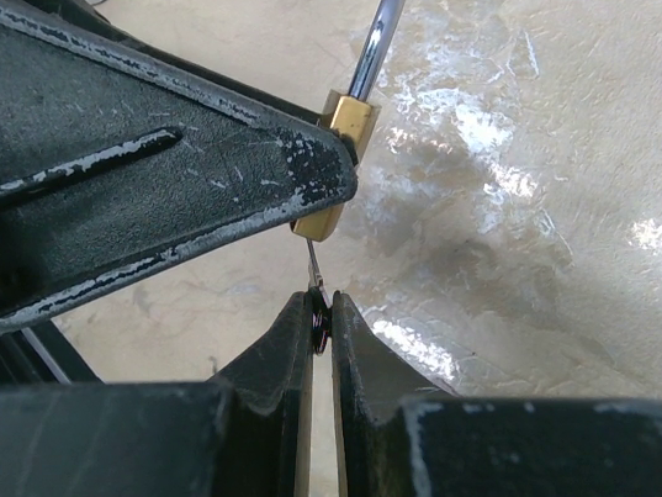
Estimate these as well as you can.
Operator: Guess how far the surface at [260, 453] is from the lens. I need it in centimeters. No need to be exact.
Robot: 5
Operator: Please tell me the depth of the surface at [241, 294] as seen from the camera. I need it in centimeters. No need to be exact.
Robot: 28
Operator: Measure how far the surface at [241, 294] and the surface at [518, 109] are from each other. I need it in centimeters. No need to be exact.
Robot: 17
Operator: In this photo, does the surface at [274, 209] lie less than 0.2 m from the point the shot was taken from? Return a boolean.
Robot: true
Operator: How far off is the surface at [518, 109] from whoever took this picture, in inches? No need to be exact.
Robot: 8
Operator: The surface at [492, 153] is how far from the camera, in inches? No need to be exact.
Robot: 8
